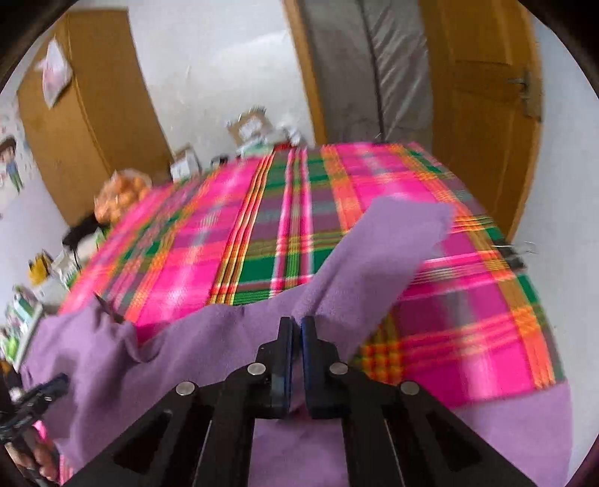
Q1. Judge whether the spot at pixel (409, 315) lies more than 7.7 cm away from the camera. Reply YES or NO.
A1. YES

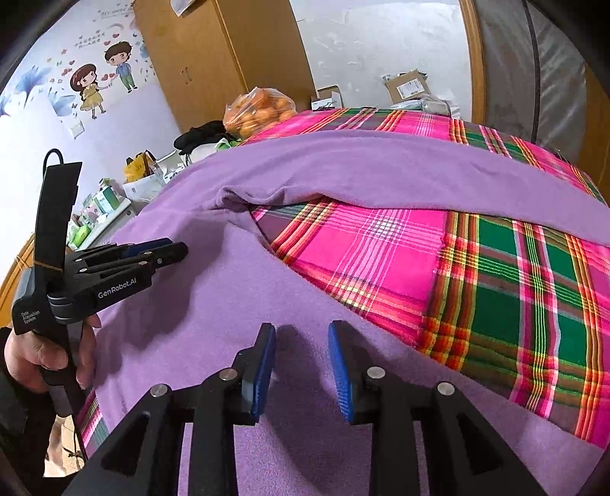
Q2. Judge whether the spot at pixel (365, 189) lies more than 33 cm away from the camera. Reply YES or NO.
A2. NO

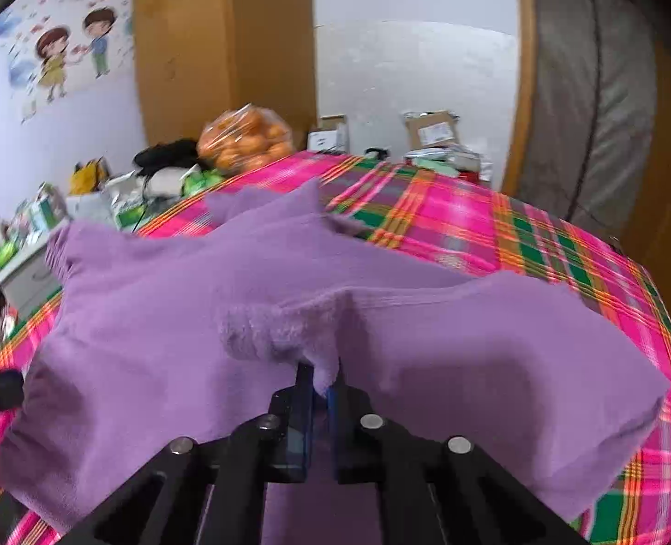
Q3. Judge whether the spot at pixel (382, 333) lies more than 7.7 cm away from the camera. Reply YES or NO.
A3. YES

